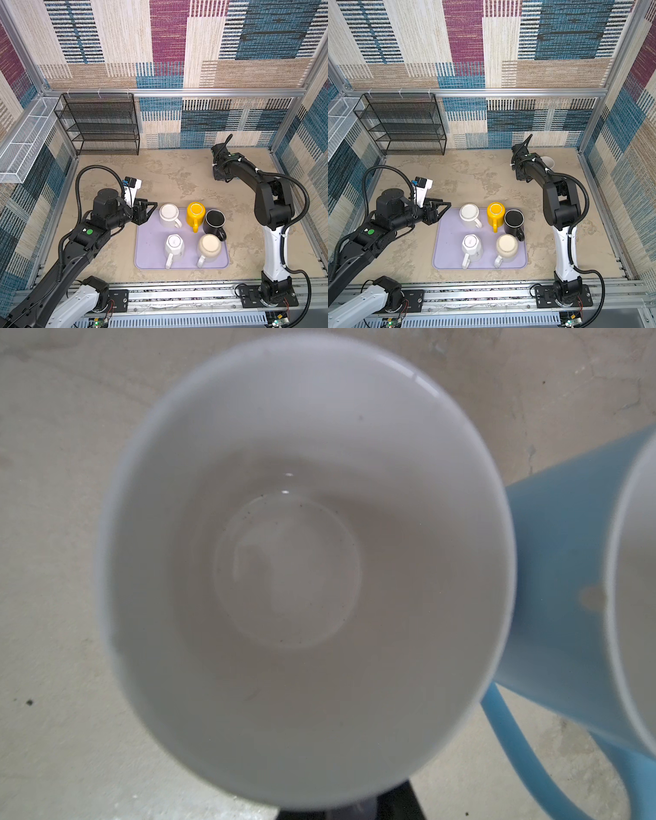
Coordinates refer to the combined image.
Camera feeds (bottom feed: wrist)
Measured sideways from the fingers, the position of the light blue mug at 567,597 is 2.0 inches to the right.
